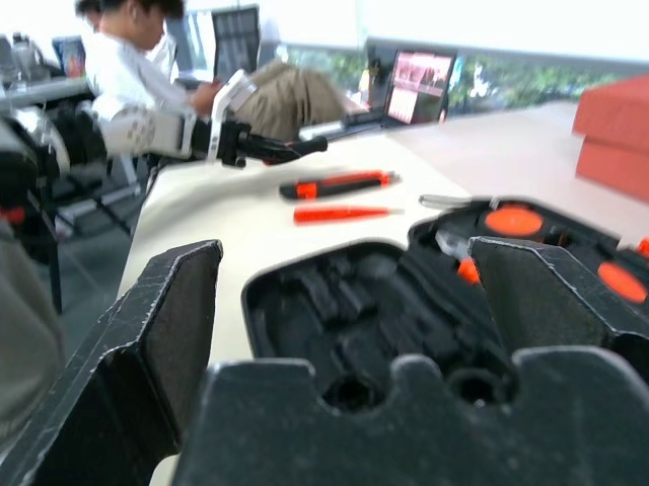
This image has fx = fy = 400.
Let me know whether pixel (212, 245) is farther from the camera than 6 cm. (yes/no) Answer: yes
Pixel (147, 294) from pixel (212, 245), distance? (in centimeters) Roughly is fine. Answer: 3 cm
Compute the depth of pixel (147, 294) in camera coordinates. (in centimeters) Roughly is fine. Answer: 7 cm
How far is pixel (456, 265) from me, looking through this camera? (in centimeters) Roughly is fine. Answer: 33 cm
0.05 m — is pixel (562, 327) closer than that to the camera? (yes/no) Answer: no
